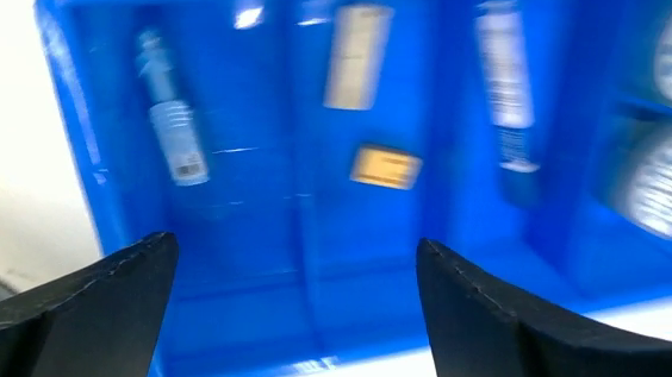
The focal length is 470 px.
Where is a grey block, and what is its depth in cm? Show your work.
Pixel: (358, 41)
Opposite edges: (349, 109), (365, 4)
Apparent size = sqrt((365 - 349)^2 + (109 - 4)^2) = 106 px
Physical size: about 5.6 cm
Depth = focal length * physical size / apparent size = 470 * 5.6 / 106 = 24.8 cm
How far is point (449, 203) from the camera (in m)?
0.32
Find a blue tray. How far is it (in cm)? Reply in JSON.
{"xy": [74, 82], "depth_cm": 16.8}
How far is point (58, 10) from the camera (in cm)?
15.7
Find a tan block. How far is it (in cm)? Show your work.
Pixel: (386, 165)
Opposite edges: (382, 186), (390, 149)
Apparent size = sqrt((390 - 382)^2 + (186 - 149)^2) = 38 px
Physical size: about 2.4 cm
Depth = focal length * physical size / apparent size = 470 * 2.4 / 38 = 29.7 cm
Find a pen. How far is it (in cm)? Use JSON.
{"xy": [506, 94], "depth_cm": 27.8}
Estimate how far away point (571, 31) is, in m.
0.28
